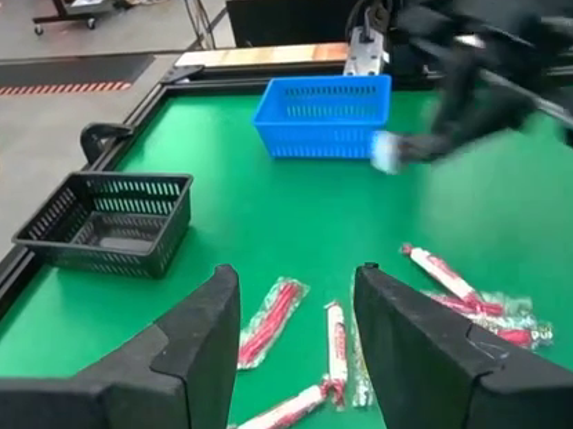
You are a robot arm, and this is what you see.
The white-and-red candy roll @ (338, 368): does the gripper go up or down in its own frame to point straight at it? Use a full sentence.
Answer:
To aim directly at the white-and-red candy roll @ (338, 368), the end effector must shift, in its own frame, down.
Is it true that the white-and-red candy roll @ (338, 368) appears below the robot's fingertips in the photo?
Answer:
Yes.
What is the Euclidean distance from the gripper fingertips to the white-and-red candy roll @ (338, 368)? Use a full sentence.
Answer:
The distance separating the white-and-red candy roll @ (338, 368) from the fingertips is 23.9 cm.
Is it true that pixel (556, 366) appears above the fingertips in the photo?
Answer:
No.
